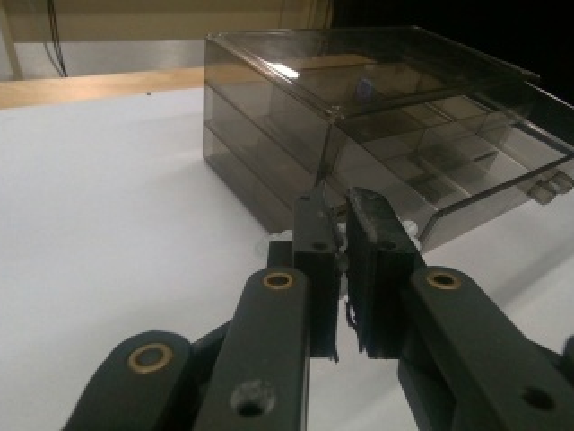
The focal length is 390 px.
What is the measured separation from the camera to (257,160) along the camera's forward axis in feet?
0.828

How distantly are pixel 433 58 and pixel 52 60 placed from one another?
54.29 inches

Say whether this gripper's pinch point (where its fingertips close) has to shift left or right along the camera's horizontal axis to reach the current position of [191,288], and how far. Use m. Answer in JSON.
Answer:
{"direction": "left", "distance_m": 0.069}

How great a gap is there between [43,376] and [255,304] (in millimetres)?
162

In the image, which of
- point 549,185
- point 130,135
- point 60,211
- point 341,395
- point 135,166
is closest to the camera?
point 341,395

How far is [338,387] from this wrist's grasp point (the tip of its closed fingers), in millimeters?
114

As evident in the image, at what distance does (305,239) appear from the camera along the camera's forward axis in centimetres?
8.5

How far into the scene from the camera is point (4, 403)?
0.544 feet

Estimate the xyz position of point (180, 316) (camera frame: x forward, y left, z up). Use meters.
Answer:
(0.211, 0.058, -0.055)

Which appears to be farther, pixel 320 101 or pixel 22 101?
pixel 22 101

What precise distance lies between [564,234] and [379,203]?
32.7cm

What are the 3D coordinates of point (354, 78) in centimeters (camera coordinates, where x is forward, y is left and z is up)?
(23.8, -4.2, 8.5)

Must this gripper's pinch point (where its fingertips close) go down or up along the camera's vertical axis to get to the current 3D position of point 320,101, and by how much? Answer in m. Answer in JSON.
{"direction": "up", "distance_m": 0.065}

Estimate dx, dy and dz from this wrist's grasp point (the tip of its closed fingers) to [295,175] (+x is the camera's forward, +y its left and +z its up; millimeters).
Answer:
(111, 8, 30)

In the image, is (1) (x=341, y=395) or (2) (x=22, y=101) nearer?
(1) (x=341, y=395)

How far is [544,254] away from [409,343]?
0.297 metres

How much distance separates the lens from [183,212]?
0.278 meters

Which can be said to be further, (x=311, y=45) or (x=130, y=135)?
(x=130, y=135)

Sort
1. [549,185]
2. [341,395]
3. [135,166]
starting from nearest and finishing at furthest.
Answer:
1. [341,395]
2. [549,185]
3. [135,166]

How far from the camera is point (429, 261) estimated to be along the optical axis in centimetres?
27.9

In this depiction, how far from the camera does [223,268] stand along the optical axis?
0.795ft

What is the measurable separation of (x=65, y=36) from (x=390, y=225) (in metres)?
1.487

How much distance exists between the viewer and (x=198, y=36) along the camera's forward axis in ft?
4.731

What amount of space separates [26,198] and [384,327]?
0.887ft

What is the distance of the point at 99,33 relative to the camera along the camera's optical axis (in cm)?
128.2

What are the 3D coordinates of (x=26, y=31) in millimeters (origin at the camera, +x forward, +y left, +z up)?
(1225, 820, 579)

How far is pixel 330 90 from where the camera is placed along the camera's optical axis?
215 millimetres
